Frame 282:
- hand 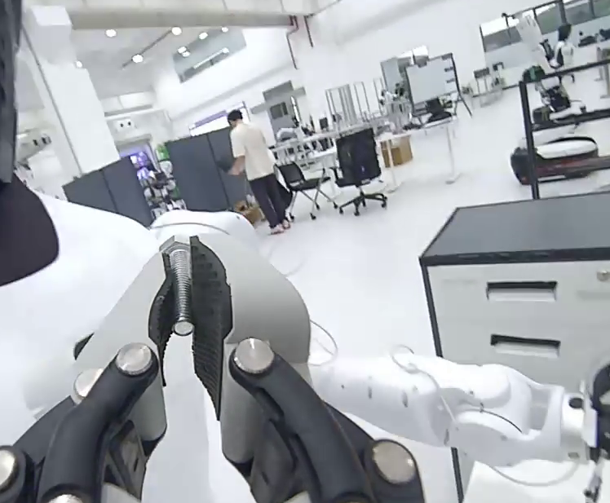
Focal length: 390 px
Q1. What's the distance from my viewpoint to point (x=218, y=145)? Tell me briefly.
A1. Around 15.3 ft.

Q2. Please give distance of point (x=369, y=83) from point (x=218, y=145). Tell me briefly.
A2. Roughly 12.5 ft.

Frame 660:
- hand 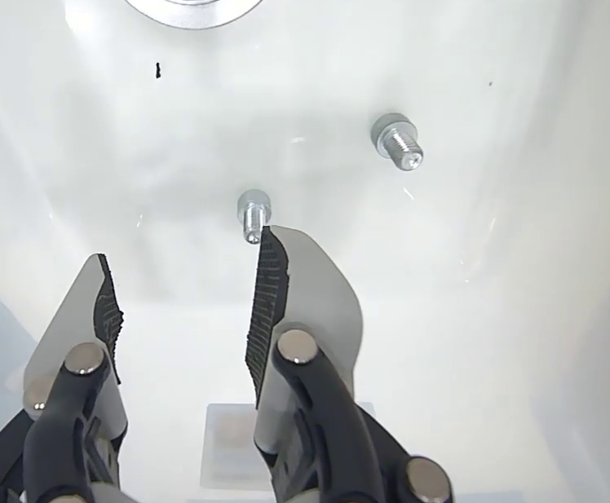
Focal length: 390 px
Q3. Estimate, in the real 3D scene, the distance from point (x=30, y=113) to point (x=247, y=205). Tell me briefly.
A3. The distance is about 0.3 ft.

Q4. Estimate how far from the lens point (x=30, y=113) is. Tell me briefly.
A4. It's 0.4 ft away.

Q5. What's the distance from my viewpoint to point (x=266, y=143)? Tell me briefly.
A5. About 0.4 ft.

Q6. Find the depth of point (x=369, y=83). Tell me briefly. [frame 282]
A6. I'd say 24.1 ft.

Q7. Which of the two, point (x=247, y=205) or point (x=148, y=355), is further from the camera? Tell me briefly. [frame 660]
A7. Point (x=148, y=355) is deeper.

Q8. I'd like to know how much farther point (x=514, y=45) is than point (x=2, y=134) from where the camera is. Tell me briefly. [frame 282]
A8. About 19.2 ft.

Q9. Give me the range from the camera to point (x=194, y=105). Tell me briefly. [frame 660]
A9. Point (x=194, y=105) sits about 0.4 ft away.

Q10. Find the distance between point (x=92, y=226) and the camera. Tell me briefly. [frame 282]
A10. Roughly 1.0 ft from the viewpoint.

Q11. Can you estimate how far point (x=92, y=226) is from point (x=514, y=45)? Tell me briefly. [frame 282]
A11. I'd say 23.5 ft.

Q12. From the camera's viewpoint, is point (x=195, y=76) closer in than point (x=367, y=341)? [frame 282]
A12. no

